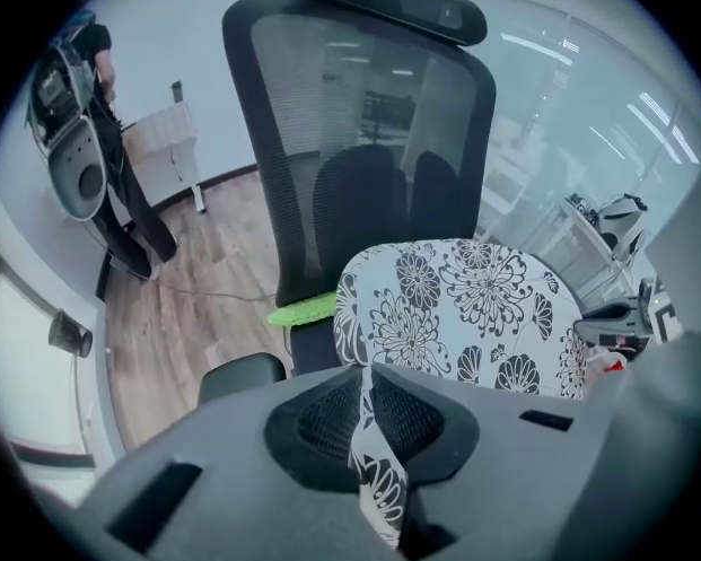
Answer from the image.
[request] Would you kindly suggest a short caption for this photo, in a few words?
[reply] Floral fabric item on an office chair
[request] Length of the straight line joining the spot at pixel [476, 159] and the spot at pixel [463, 313], in cm? Number only.
[reply] 33.5
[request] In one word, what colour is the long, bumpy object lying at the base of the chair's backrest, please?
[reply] Green
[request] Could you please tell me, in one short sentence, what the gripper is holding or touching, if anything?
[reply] The gripper is at a strip of white fabric with a black floral pattern.
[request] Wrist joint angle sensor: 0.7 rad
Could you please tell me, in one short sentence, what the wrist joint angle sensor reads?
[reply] The wrist joint angle sensor reads 0.7 rad.
